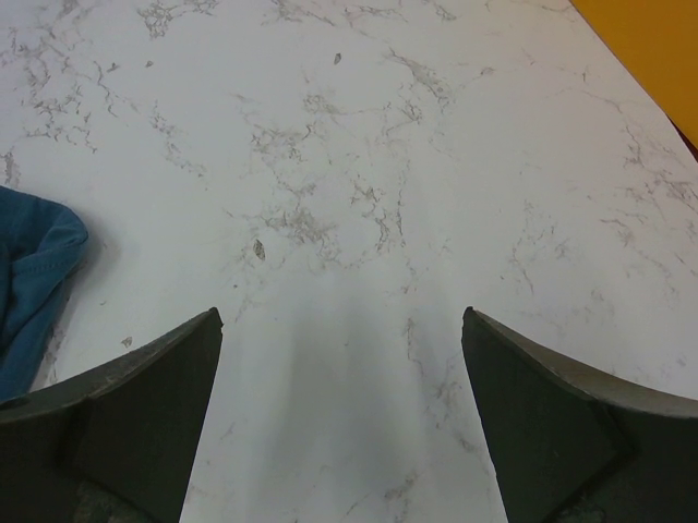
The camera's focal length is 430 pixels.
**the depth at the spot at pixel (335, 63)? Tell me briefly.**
The depth of the spot at pixel (335, 63) is 319 mm.

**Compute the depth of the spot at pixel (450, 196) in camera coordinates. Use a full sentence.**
From the lens, the spot at pixel (450, 196) is about 255 mm away.

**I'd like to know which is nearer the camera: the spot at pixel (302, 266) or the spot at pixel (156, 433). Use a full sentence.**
Of the spot at pixel (302, 266) and the spot at pixel (156, 433), the shallower in depth is the spot at pixel (156, 433).

